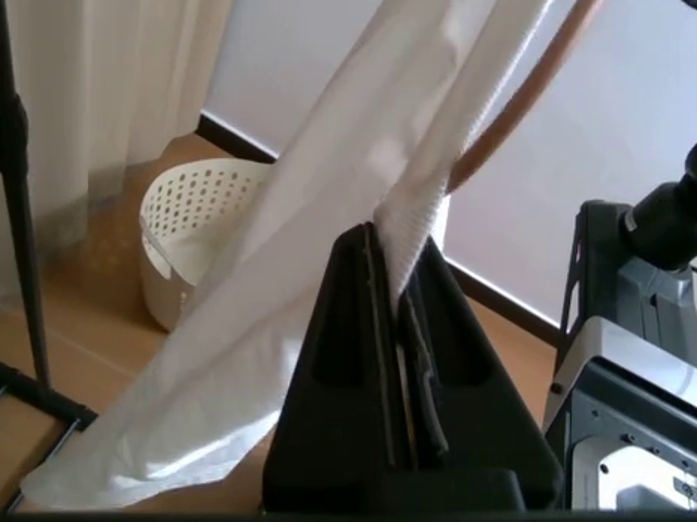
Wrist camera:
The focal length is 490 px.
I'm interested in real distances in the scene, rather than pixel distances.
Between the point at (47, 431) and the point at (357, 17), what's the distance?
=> 123.0 cm
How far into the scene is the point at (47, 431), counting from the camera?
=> 100.3 cm
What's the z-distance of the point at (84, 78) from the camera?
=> 85.6 cm
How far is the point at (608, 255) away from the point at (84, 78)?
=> 88.7 cm
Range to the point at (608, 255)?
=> 56.6 cm
